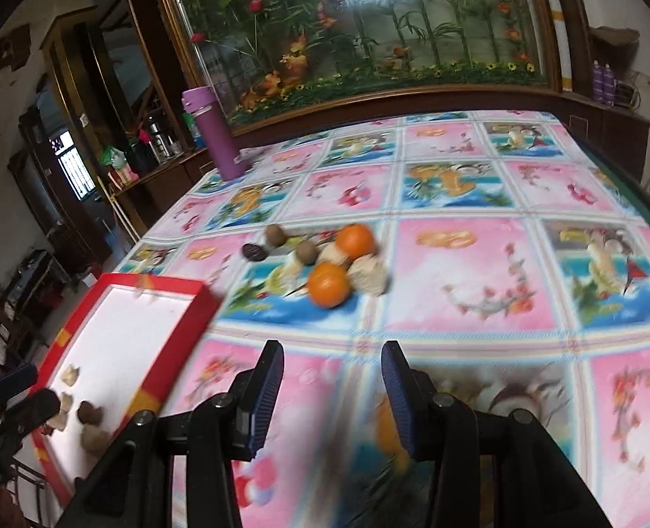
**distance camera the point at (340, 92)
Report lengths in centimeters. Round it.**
The camera is separated from the point at (340, 92) by 113cm.

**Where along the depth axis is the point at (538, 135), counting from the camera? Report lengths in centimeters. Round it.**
Looking through the camera, the point at (538, 135) is about 33cm away.

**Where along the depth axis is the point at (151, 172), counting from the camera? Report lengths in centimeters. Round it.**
Seen from the camera, the point at (151, 172) lies at a depth of 144cm.

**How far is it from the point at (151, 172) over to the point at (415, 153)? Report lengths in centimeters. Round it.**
distance from the point at (151, 172) to the point at (415, 153) is roughly 168cm

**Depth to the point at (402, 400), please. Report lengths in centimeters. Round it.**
The point at (402, 400) sits 8cm from the camera.

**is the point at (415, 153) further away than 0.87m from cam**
Nope.

